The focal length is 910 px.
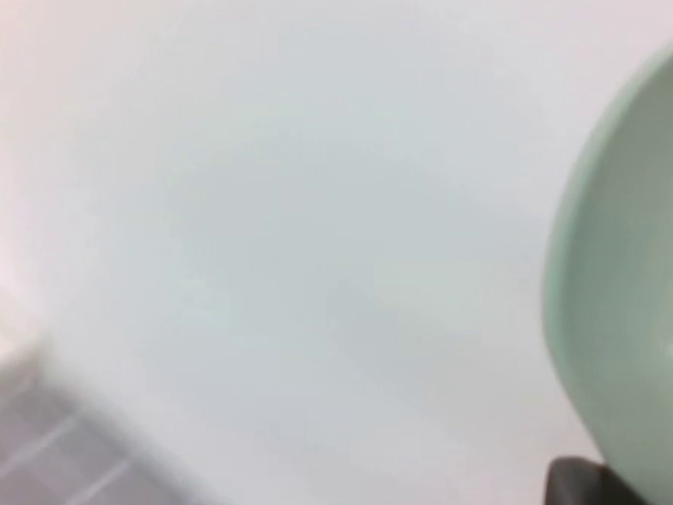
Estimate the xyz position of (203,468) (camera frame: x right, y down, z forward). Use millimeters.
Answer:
(-77, 125, 523)

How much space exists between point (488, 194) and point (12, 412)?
362 mm

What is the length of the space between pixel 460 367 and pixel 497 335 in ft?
0.092

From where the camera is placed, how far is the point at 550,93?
299 mm

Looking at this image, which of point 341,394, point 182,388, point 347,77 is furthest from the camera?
point 182,388

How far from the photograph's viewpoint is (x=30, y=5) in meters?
0.459

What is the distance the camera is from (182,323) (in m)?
0.497

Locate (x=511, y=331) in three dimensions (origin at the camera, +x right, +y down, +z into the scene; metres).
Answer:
(0.066, 0.030, 0.348)

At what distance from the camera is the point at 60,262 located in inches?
21.91

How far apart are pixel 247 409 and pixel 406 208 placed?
18.7 cm

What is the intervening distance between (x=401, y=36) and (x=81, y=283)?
0.301 metres

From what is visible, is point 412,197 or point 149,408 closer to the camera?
point 412,197

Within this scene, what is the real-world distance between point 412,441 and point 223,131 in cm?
16.4

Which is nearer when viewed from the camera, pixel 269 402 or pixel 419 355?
pixel 419 355

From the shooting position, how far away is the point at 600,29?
0.280m

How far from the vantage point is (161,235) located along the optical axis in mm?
474

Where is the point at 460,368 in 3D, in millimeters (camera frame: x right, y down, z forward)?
(51, 48, 374)

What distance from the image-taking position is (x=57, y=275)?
56.6cm

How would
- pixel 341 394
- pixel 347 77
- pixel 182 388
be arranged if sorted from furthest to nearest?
pixel 182 388 → pixel 341 394 → pixel 347 77

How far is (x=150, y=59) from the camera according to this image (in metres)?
0.420

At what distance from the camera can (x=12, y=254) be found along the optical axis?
59.5 centimetres

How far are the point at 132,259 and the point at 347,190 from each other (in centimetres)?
17.5

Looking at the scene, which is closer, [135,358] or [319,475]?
[319,475]
